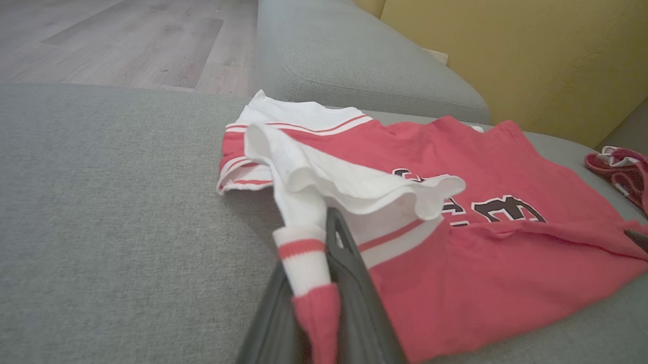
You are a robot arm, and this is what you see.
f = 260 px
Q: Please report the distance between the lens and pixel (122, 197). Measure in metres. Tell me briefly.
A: Around 0.161 metres.
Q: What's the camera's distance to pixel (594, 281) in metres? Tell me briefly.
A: It's 0.179 metres away.
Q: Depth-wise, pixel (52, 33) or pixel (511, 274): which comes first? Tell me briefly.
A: Pixel (511, 274) is the nearer one.
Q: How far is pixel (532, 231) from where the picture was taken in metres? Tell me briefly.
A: 0.204 metres or so.
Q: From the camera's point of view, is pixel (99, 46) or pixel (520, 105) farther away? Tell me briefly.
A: I think pixel (99, 46).
